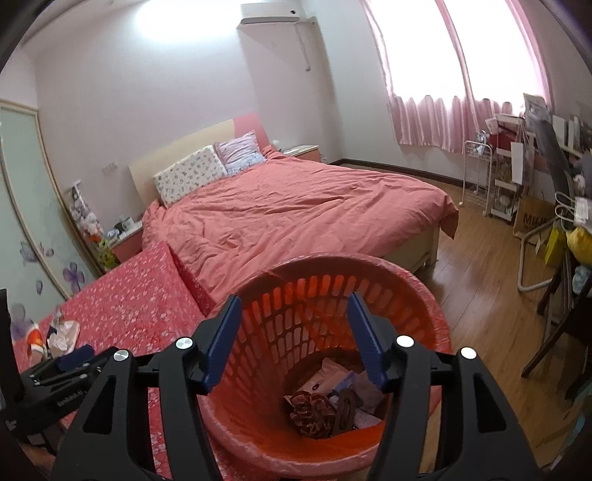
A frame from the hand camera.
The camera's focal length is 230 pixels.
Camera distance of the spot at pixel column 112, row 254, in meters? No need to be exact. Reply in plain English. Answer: The distance between the lens and the spot at pixel column 112, row 254 is 1.69 m.
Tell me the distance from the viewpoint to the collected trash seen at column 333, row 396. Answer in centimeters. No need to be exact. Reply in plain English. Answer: The collected trash seen at column 333, row 396 has a depth from the camera of 34 cm.
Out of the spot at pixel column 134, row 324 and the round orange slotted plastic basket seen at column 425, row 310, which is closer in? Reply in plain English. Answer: From the camera's viewpoint, the closer of the spot at pixel column 134, row 324 and the round orange slotted plastic basket seen at column 425, row 310 is the round orange slotted plastic basket seen at column 425, row 310.
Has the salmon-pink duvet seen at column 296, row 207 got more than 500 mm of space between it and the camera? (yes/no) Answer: Yes
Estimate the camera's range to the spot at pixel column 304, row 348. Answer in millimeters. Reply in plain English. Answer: The camera is separated from the spot at pixel column 304, row 348 by 390 mm.
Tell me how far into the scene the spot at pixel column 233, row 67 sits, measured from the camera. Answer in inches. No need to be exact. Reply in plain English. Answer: Relative to the camera, the spot at pixel column 233, row 67 sits at a depth of 74 in.
